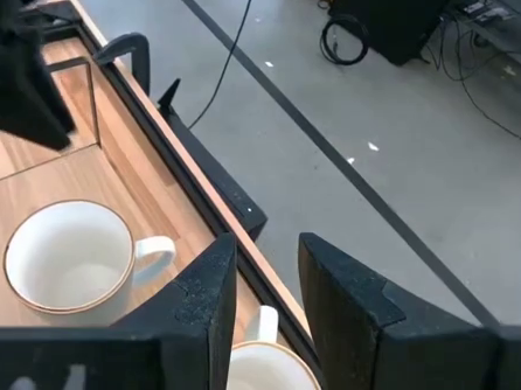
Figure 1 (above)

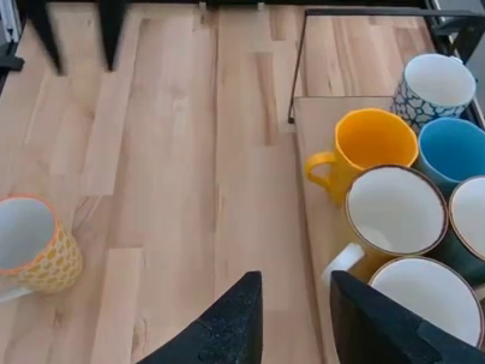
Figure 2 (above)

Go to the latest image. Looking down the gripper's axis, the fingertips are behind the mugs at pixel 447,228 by 0.227 metres.
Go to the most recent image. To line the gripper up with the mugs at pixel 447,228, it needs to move 0.152 metres right.
